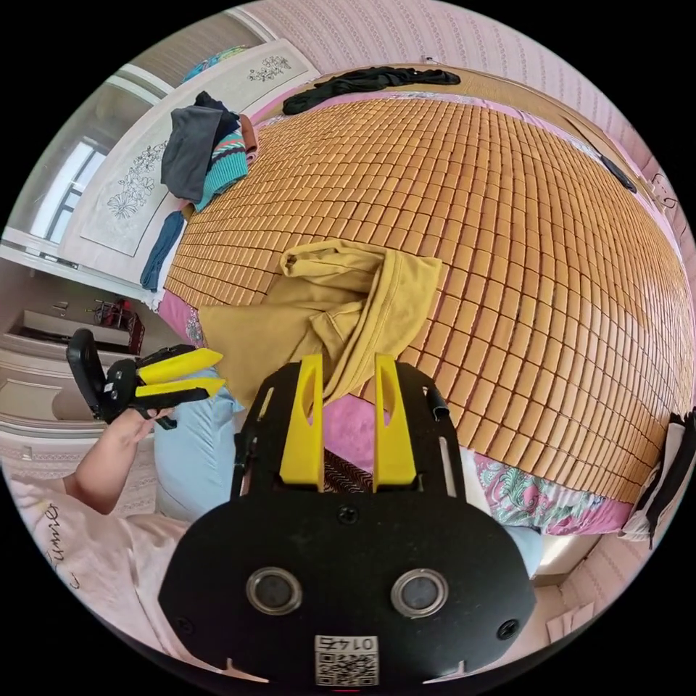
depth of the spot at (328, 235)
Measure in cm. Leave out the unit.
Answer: 28.2
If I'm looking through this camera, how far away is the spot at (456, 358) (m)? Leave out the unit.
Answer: 0.207
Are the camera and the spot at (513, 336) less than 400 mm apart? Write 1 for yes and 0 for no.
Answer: 1
